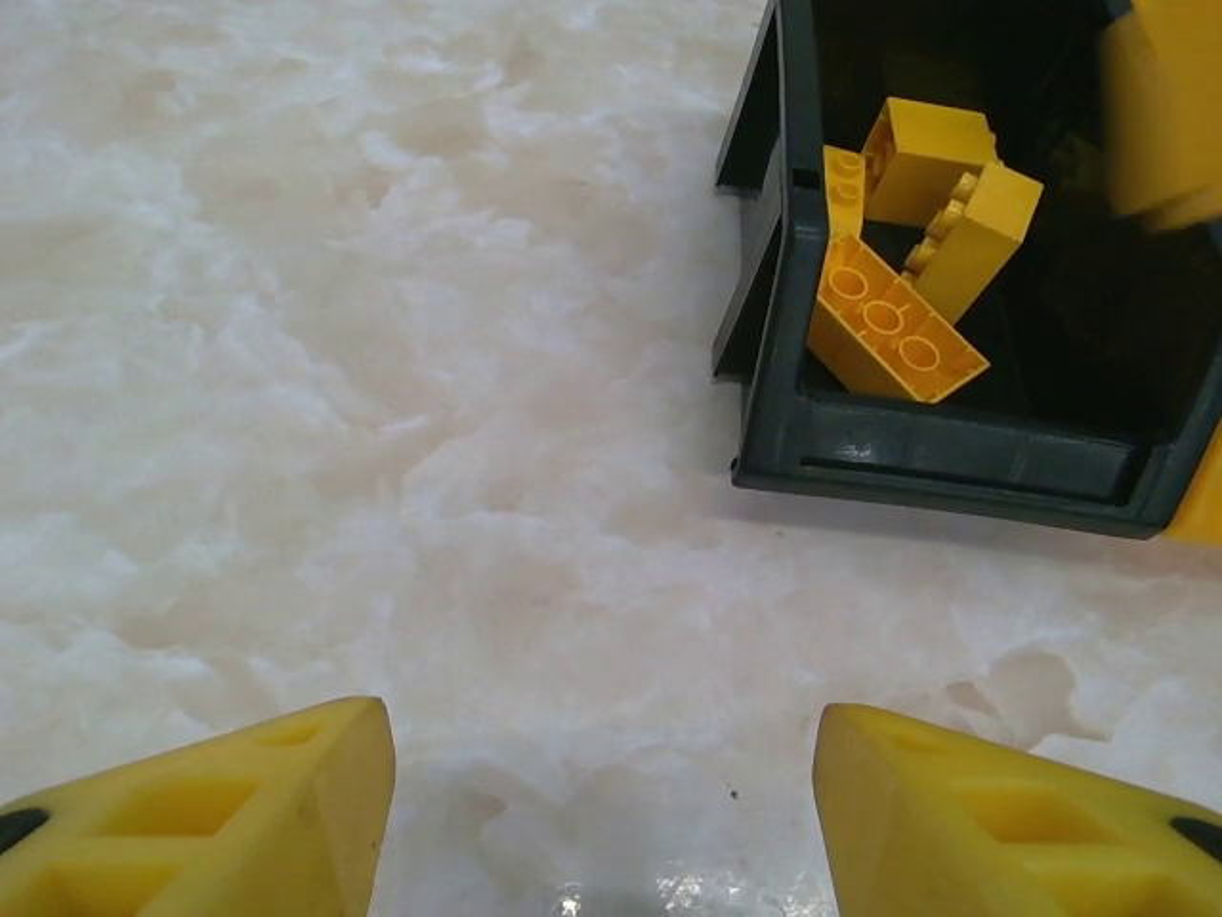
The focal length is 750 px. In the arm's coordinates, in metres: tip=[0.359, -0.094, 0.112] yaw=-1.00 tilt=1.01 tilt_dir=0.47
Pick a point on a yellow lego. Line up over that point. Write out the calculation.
Yellow lego: pixel (881, 339)
Where the gripper would land: (537, 824)
Offset right in the image: about 0.098 m
Offset up in the image: about 0.137 m
Image right, in the arm's axes = (cos(yaw), sin(yaw)) = (cos(-1.00), sin(-1.00)) = (0.540, -0.841)
Image up, in the arm's axes = (-sin(yaw), cos(yaw)) = (0.841, 0.540)
Move = offset right * image right + offset up * image up = 0.098 * (0.540, -0.841) + 0.137 * (0.841, 0.540) = (0.168, -0.008) m
Target = tip + move = (0.359, -0.094) + (0.168, -0.008) = (0.527, -0.102) m
Length of the move = sqrt(0.168^2 + (-0.008)^2) = 0.168 m
Lined up before the move (within 0.02 m)? 0.168 >= 0.02, so no
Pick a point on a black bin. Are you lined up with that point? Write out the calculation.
Black bin: pixel (1083, 430)
Where the gripper would land: (537, 824)
Offset right in the image: about 0.135 m
Offset up in the image: about 0.092 m
Image right, in the arm's axes = (cos(yaw), sin(yaw)) = (cos(-1.00), sin(-1.00)) = (0.540, -0.841)
Image up, in the arm's axes = (-sin(yaw), cos(yaw)) = (0.841, 0.540)
Move = offset right * image right + offset up * image up = 0.135 * (0.540, -0.841) + 0.092 * (0.841, 0.540) = (0.150, -0.064) m
Target = tip + move = (0.359, -0.094) + (0.150, -0.064) = (0.509, -0.158) m
Length of the move = sqrt(0.150^2 + (-0.064)^2) = 0.163 m
Lined up (within 0.02 m)? 0.163 >= 0.02, so no
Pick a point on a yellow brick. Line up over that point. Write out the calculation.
Yellow brick: pixel (923, 144)
Where the gripper would land: (537, 824)
Offset right in the image: about 0.122 m
Offset up in the image: about 0.218 m
Image right, in the arm's axes = (cos(yaw), sin(yaw)) = (cos(-1.00), sin(-1.00)) = (0.540, -0.841)
Image up, in the arm's axes = (-sin(yaw), cos(yaw)) = (0.841, 0.540)
Move = offset right * image right + offset up * image up = 0.122 * (0.540, -0.841) + 0.218 * (0.841, 0.540) = (0.249, 0.015) m
Target = tip + move = (0.359, -0.094) + (0.249, 0.015) = (0.608, -0.079) m
Length of the move = sqrt(0.249^2 + 0.015^2) = 0.249 m
Lined up before the move (within 0.02 m)? 0.249 >= 0.02, so no
